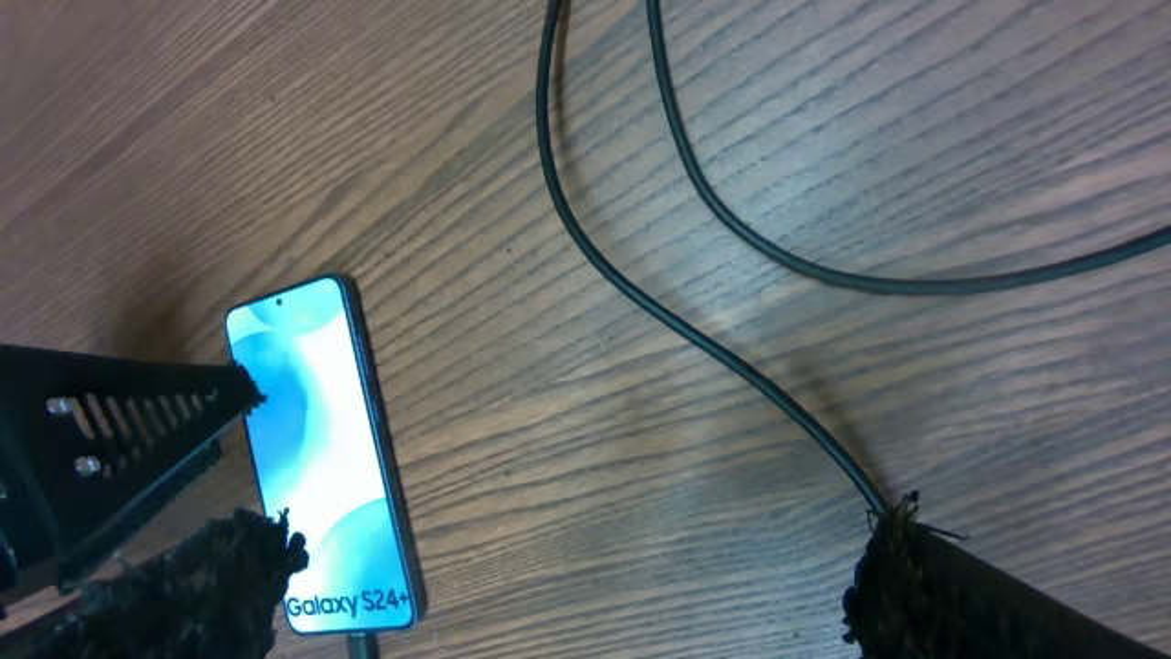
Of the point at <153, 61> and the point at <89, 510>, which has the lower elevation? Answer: the point at <153, 61>
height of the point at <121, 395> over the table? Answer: 8.0 cm
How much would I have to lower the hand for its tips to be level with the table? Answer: 13.1 cm
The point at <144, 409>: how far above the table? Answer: 7.4 cm
